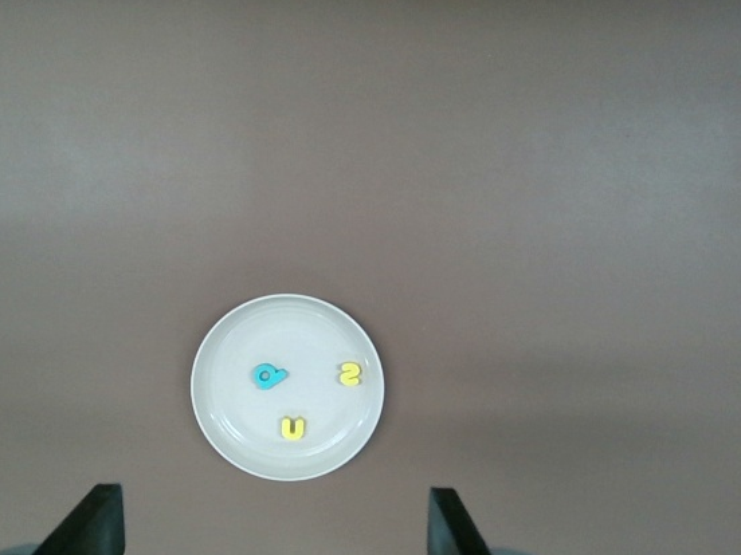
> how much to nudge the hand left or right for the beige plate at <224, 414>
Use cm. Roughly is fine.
left 8
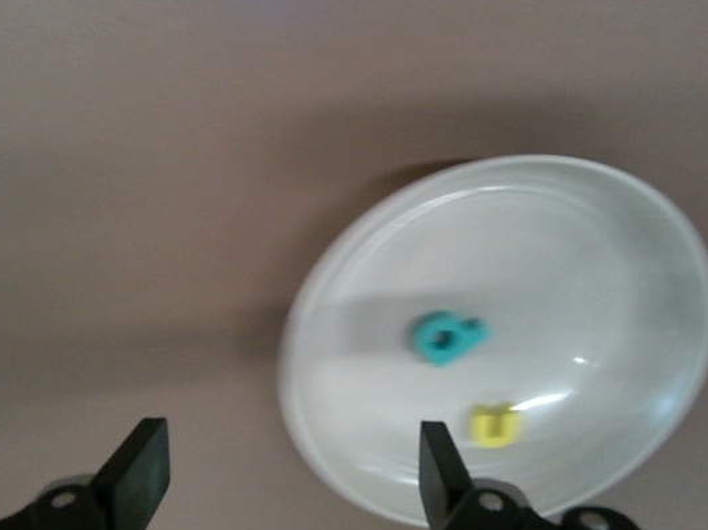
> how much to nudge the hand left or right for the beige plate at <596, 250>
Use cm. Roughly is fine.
right 13
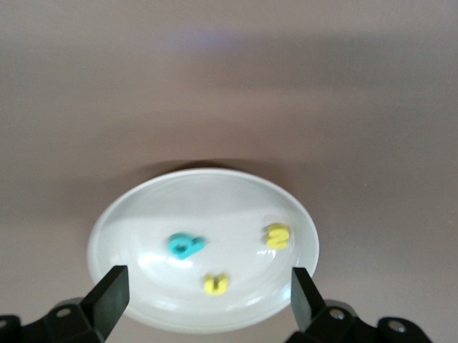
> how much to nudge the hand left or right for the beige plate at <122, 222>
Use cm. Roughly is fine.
left 8
